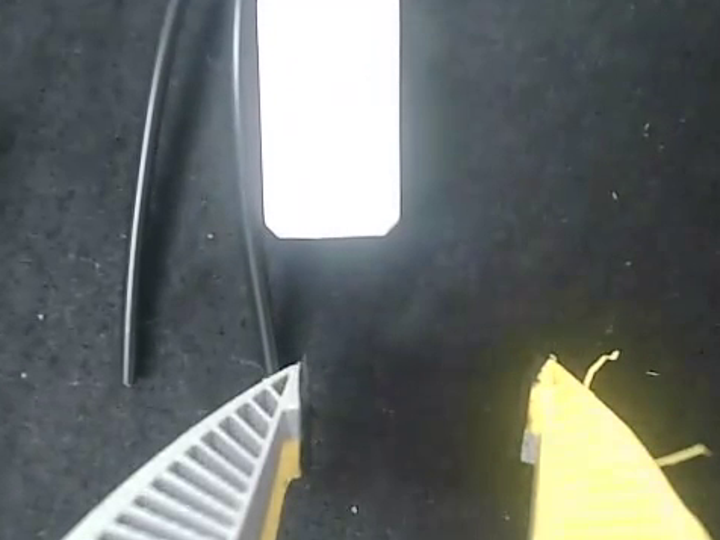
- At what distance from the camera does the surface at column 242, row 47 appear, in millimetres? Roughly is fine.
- I'd estimate 107 mm.
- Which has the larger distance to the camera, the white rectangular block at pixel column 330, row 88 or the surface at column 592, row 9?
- Farther: the surface at column 592, row 9
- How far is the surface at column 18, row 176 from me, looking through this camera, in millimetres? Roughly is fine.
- Depth: 136 mm.
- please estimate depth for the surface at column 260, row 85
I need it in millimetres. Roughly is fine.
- It's about 106 mm away.
